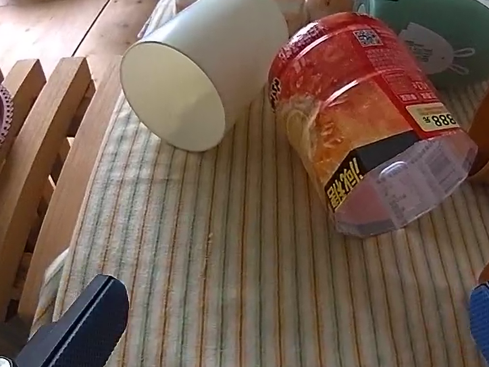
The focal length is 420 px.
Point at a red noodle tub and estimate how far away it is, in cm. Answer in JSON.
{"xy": [365, 115], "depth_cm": 17.9}
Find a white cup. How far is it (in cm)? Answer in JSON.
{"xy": [202, 68], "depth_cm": 20.2}
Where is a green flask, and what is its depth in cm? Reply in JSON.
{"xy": [440, 33], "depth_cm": 27.0}
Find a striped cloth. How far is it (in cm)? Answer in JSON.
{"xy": [264, 271], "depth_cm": 20.3}
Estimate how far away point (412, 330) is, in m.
0.19
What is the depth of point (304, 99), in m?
0.20
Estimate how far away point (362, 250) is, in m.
0.22
